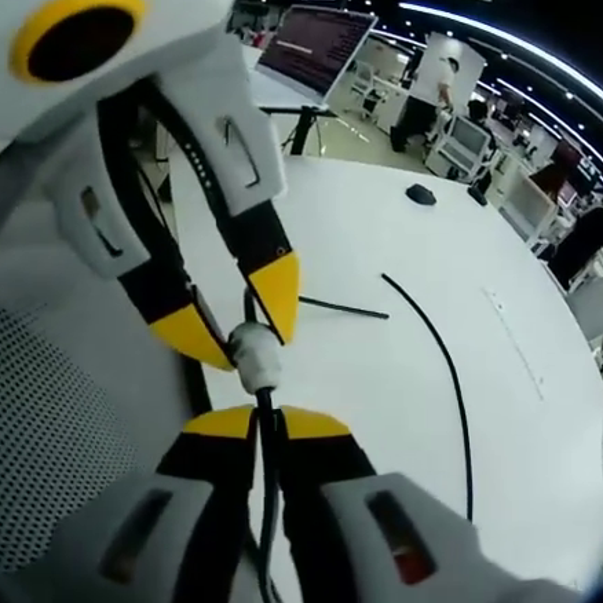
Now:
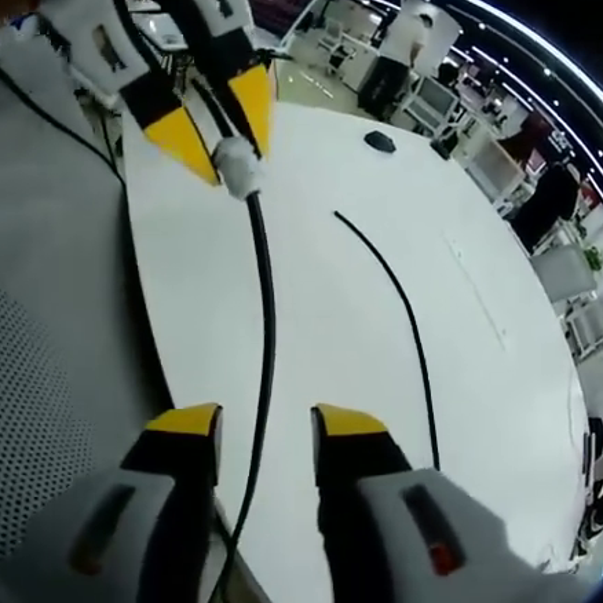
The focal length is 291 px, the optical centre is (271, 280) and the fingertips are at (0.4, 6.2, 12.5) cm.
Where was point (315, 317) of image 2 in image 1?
[364, 381]
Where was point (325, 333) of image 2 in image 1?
[373, 396]
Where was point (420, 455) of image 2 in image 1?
[453, 498]
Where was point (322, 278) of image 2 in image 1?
[371, 343]
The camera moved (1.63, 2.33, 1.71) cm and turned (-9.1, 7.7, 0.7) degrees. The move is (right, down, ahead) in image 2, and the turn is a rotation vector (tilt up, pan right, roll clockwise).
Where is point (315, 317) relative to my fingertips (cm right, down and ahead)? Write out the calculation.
Match in image 1: (364, 381)
Lens distortion: too large to triangulate
Depth ≈ 32.3 cm
Right of the camera = (x − centre x) × depth ÷ focal length = (315 − 271) × 32.3 ÷ 291 = 4.9 cm
Down from the camera = (y − centre y) × depth ÷ focal length = (317 − 280) × 32.3 ÷ 291 = 4.1 cm
Offset = (right, down, depth) − fingertips = (4.9, 4.1, 32.3) − (0.4, 6.2, 12.5) = (4.5, -2.1, 19.8) cm
Would closing now pinch that exact spot? no
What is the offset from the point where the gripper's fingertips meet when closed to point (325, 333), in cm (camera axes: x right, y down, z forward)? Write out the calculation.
Match in image 1: (373, 396)
Lens distortion: too large to triangulate
Depth ≈ 31.6 cm
Right of the camera ≈ 6.0 cm
Down from the camera ≈ 5.9 cm
Offset = (right, down, depth) − fingertips = (6.0, 5.9, 31.6) − (0.4, 6.2, 12.5) = (5.6, -0.3, 19.1) cm
Would closing now pinch that exact spot? no
